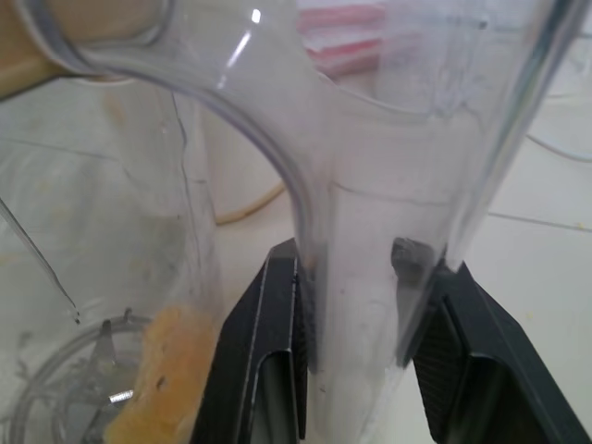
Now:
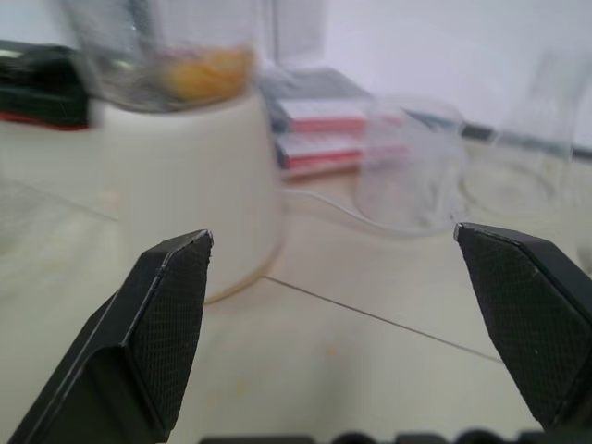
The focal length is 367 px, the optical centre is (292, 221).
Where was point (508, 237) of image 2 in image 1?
on the gripper
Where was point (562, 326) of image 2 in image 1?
on the gripper
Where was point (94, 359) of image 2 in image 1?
on the gripper
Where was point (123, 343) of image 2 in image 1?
on the gripper
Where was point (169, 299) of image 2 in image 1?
on the gripper
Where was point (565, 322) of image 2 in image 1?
on the gripper
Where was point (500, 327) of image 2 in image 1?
on the gripper
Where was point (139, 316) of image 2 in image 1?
on the gripper
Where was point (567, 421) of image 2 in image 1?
on the gripper
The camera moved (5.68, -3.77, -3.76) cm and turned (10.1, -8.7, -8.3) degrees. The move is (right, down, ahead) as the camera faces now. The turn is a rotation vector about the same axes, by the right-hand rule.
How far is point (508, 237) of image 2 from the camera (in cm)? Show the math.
Match in image 1: it moves with the camera, so can't triangulate
Depth ≈ 8.1 cm
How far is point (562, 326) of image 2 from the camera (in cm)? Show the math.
Match in image 1: it moves with the camera, so can't triangulate
Depth ≈ 6.2 cm
